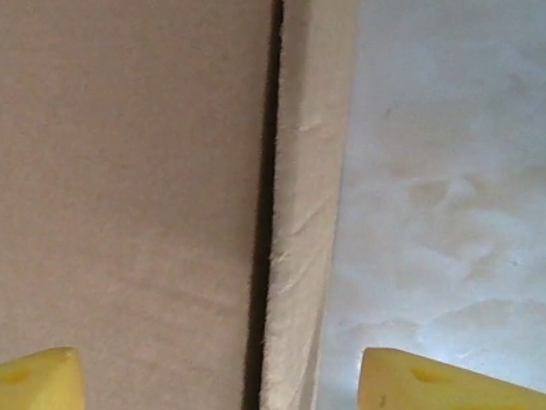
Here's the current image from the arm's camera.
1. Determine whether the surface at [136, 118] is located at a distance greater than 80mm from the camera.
yes
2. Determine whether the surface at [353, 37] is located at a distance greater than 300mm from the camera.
no
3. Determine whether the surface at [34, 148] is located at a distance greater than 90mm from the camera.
yes
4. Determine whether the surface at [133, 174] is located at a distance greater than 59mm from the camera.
yes
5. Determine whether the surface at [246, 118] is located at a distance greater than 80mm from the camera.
yes
